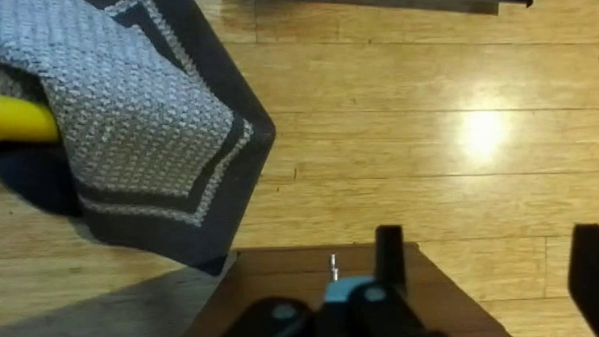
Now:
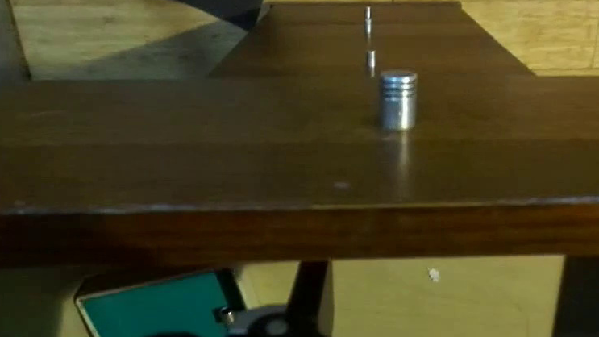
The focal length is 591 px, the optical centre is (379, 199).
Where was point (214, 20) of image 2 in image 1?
[180, 267]
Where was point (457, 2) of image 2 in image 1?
[414, 243]
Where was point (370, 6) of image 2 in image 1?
[334, 251]
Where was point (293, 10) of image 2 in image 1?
[260, 258]
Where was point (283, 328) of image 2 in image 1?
on the gripper
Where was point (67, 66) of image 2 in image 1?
[24, 317]
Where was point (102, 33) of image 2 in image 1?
[66, 283]
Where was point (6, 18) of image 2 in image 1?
out of view
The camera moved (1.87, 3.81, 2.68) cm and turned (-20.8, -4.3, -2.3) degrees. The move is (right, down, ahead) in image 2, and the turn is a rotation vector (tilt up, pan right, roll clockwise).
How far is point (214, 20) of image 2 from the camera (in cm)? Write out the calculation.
Match in image 1: (180, 267)
Lens distortion: small
With the camera's turn undone = (180, 267) rotated by (20.8, 4.3, 2.3) degrees = (226, 43)
Shift in y = 43 − 20 = 23 px
Pixels from centre = 43 − 199 = -156 px
Depth = (focal length × move down − pixels from centre × move ahead) / shift = (591 × 3.81 − (-156) × 2.68) / 23 = (2251.71 − (-418.08)) / 23 = 2669.79 / 23 = 116.1 cm
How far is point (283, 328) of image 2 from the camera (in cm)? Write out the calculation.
Match in image 1: it moves with the camera, so can't triangulate
Estimated depth ≈ 11.4 cm
